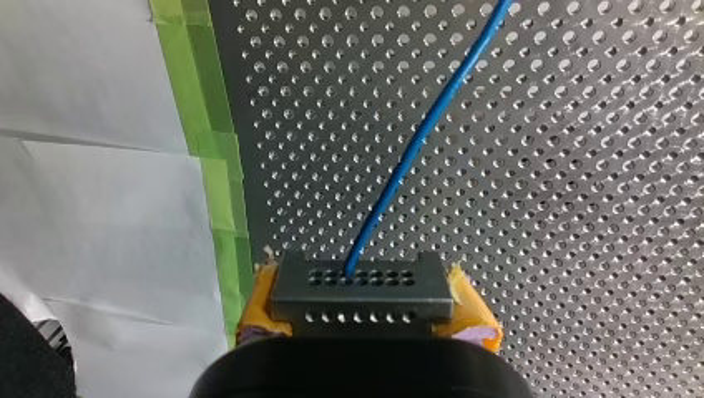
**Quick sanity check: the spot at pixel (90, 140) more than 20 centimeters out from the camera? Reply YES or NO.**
YES

